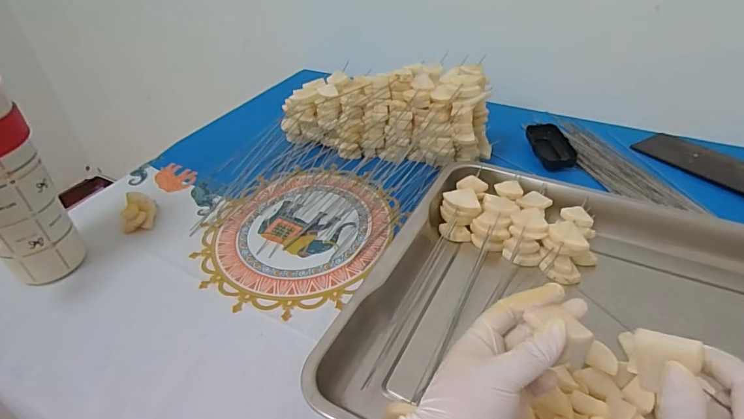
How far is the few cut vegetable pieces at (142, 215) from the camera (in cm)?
63.3
